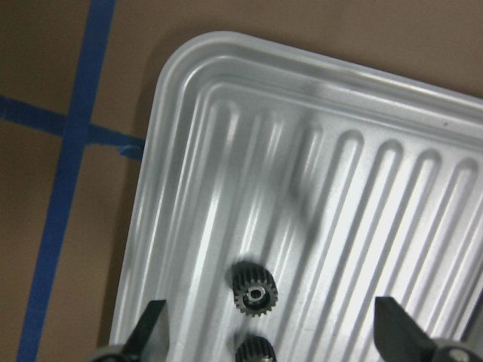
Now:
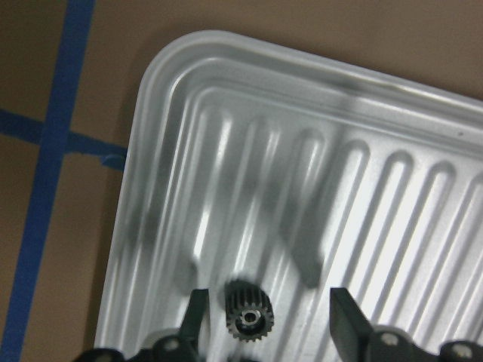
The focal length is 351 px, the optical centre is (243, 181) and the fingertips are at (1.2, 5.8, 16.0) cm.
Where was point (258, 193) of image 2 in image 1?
[263, 180]
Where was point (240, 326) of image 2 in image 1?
[246, 302]
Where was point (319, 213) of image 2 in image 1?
[318, 197]
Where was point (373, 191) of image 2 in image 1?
[367, 176]
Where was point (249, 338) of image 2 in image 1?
[255, 312]
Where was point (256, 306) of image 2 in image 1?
[262, 283]
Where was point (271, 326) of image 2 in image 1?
[275, 301]
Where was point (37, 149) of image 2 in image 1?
[60, 141]
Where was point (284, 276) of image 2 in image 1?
[287, 256]
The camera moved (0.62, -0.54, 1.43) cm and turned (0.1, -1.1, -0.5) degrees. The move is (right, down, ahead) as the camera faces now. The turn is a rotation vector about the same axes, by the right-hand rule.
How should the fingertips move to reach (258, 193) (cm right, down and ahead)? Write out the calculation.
Same point in image 1: (263, 180)
Lens distortion: small
With the camera's turn undone = (263, 180) rotated by (-0.1, 1.1, 0.5) degrees = (270, 181)
Parallax in x = 270 - 258 = 12 px
Pixels from centre = 270 - 243 = 27 px
Depth = (focal length · move right - pixels from centre · move ahead) / parallax = (351 · 0.62 - 27 · 1.43) / 12 = (217.62 - 38.61) / 12 = 179.01 / 12 = 14.9 cm
Right of the camera = (x - centre x) · depth / focal length = (258 - 243) · 14.9 / 351 = 0.6 cm
Down from the camera = (y - centre y) · depth / focal length = (193 - 181) · 14.9 / 351 = 0.5 cm
Offset = (right, down, depth) - fingertips = (0.6, 0.5, 14.9) - (1.2, 5.8, 16.0) = (-0.6, -5.3, -1.1) cm
Would closing now pinch that exact spot? no
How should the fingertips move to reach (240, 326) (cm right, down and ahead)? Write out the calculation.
Same point in image 1: (246, 302)
Lens distortion: small
With the camera's turn undone = (246, 302) rotated by (-0.1, 1.1, 0.5) degrees = (252, 303)
Parallax in y = 303 - 326 = -23 px
Pixels from centre = 303 - 181 = 122 px
Depth = (focal length · move down - pixels from centre · move ahead) / parallax = (351 · (-0.54) - 122 · 1.43) / (-23) = (-189.54 - 174.46) / (-23) = -364 / (-23) = 15.8 cm
Right of the camera = (x - centre x) · depth / focal length = (240 - 243) · 15.8 / 351 = -0.1 cm
Down from the camera = (y - centre y) · depth / focal length = (326 - 181) · 15.8 / 351 = 6.5 cm
Offset = (right, down, depth) - fingertips = (-0.1, 6.5, 15.8) - (1.2, 5.8, 16.0) = (-1.3, 0.7, -0.2) cm
Would closing now pinch that exact spot? yes
